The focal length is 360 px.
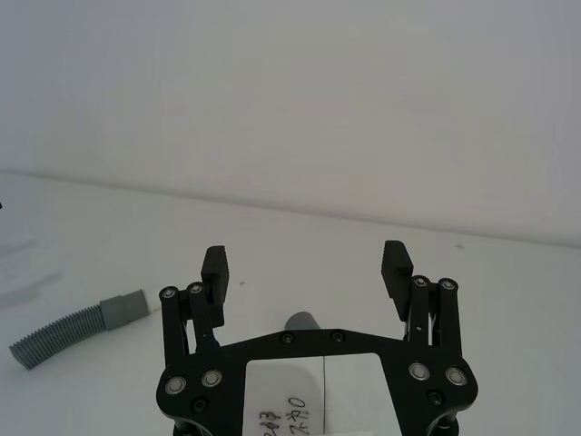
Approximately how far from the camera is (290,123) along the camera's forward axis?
1.374ft

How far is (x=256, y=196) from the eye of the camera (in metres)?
0.485

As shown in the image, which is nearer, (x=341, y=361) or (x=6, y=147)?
(x=341, y=361)

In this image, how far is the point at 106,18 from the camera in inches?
15.42

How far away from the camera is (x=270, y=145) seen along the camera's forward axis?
1.445 ft

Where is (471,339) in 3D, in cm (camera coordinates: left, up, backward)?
(-16.1, -10.9, -31.8)

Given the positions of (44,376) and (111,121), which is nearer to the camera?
(44,376)

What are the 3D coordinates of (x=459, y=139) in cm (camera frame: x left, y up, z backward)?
(-18.6, 8.7, -39.4)

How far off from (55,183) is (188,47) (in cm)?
28.7

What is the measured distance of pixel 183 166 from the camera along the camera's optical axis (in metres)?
0.481

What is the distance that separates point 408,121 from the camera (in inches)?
15.47

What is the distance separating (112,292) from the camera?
0.345 meters

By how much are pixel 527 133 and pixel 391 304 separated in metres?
0.236

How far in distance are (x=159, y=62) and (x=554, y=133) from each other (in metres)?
0.442

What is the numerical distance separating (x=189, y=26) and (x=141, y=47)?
0.216ft

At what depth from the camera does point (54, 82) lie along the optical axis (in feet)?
1.456

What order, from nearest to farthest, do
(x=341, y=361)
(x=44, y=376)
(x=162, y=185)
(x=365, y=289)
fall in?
(x=341, y=361)
(x=44, y=376)
(x=365, y=289)
(x=162, y=185)

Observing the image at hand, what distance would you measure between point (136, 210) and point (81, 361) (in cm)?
22.1

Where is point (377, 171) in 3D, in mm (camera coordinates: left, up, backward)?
(-103, 57, -433)

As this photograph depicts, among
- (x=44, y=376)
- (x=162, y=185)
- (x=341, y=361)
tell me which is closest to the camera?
(x=341, y=361)

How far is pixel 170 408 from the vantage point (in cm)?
10.1

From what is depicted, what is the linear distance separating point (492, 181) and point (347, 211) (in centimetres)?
17.5
